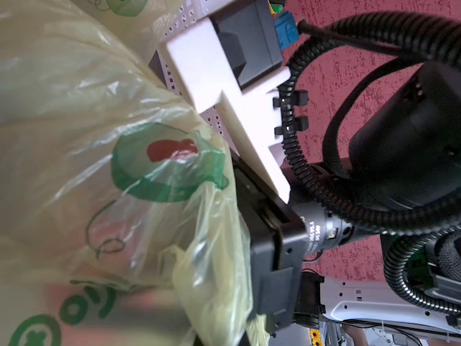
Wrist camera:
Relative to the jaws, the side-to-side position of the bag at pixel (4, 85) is 0.057 m to the left.
